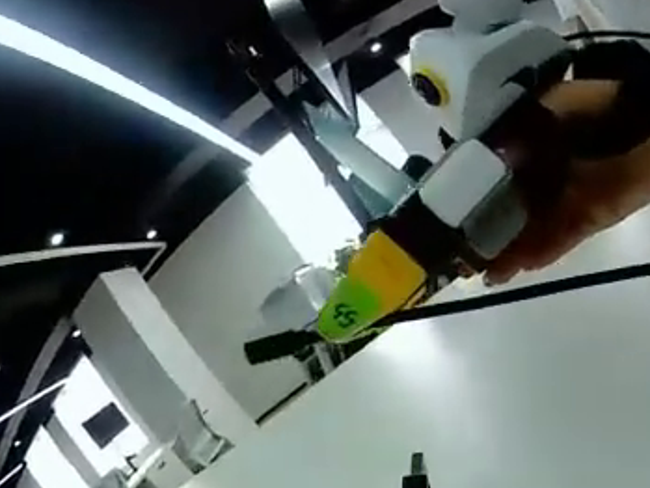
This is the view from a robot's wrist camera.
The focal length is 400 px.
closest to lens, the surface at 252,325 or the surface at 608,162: The surface at 608,162
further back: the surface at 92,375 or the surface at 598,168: The surface at 92,375
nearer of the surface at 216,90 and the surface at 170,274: The surface at 216,90
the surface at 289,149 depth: 4.93 meters
